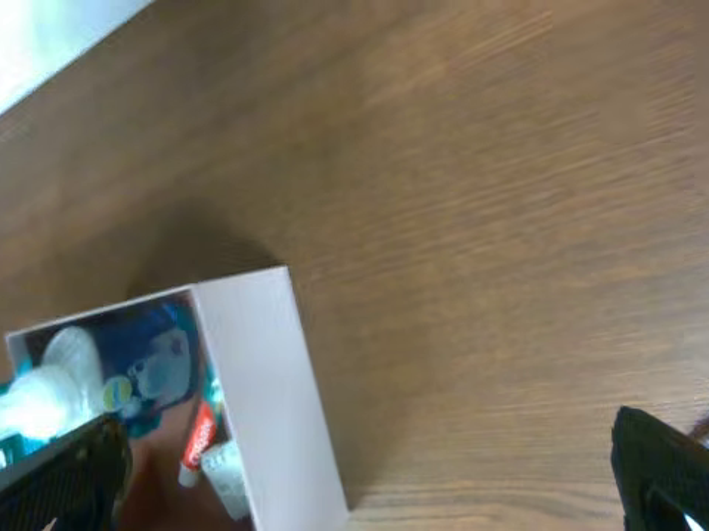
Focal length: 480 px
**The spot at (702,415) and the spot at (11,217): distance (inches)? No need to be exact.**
23

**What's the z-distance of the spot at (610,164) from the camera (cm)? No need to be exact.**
25

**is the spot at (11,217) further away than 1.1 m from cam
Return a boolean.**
false

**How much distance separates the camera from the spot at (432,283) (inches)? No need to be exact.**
12

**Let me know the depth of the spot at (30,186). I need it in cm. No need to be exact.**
46

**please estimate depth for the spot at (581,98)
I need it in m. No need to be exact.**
0.25

